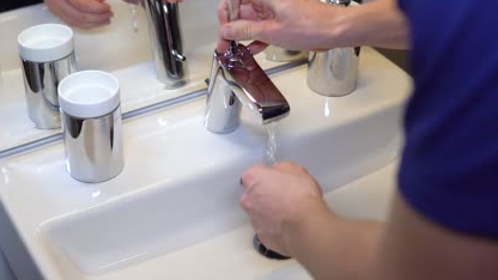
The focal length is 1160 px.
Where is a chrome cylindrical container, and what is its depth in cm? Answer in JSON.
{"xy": [91, 126], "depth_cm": 127.4}
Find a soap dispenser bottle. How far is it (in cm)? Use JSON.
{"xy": [338, 59], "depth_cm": 144.0}
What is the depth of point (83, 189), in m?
1.310
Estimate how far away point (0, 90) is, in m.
1.333
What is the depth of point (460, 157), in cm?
88.7
